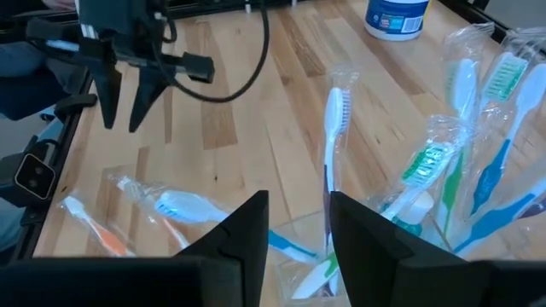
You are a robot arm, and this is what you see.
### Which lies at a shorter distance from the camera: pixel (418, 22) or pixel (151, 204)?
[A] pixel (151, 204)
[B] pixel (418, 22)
[A] pixel (151, 204)

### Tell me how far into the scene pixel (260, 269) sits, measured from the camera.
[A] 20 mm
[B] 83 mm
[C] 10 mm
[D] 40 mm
[B] 83 mm

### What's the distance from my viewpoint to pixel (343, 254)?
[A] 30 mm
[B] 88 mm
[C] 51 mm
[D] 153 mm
[B] 88 mm

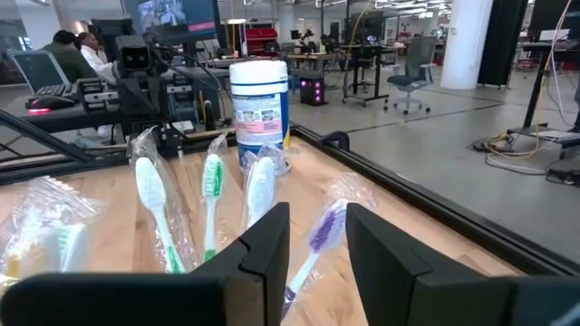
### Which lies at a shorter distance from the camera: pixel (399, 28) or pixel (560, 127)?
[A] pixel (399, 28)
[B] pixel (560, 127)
[B] pixel (560, 127)

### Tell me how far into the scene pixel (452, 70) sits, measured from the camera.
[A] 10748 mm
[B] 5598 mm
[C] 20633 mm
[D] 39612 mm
[B] 5598 mm

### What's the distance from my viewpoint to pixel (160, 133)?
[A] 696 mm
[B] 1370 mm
[A] 696 mm

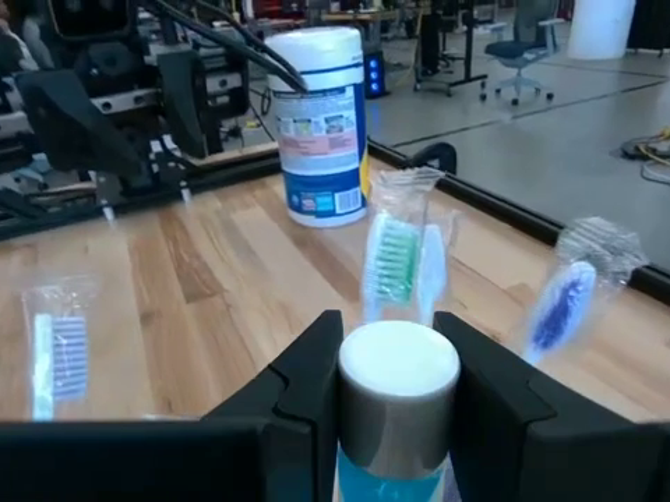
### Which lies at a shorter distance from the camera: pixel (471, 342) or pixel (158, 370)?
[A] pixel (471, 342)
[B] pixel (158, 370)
[A] pixel (471, 342)

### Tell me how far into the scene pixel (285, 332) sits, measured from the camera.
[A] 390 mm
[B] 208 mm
[A] 390 mm

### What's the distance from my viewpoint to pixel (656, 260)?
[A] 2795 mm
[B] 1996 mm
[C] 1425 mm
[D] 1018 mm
[B] 1996 mm

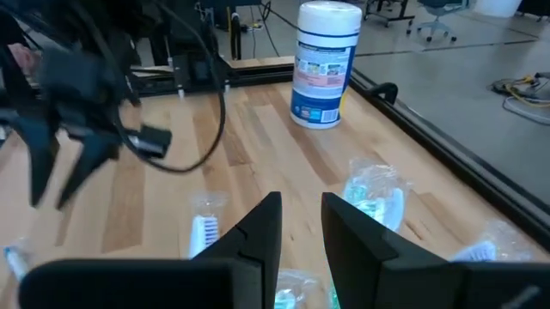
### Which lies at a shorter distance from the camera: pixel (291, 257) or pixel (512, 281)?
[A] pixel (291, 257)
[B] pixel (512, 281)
[B] pixel (512, 281)

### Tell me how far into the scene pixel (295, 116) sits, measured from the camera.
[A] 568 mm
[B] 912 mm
[A] 568 mm

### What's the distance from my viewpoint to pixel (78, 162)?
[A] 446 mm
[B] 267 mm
[B] 267 mm

